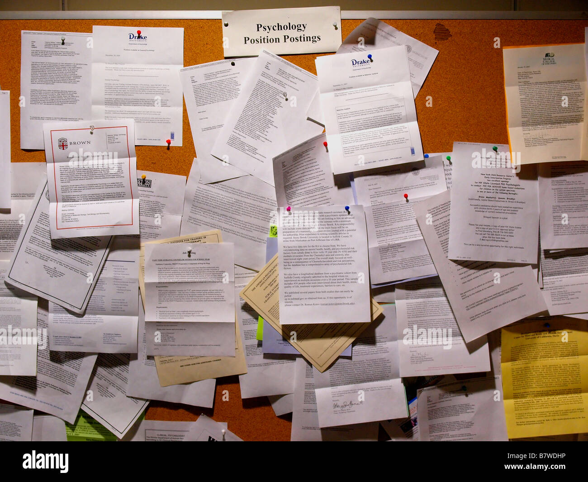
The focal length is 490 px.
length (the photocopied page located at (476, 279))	35.7 cm.
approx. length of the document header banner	27.6 cm.
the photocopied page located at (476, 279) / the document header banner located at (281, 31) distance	74.7 cm.
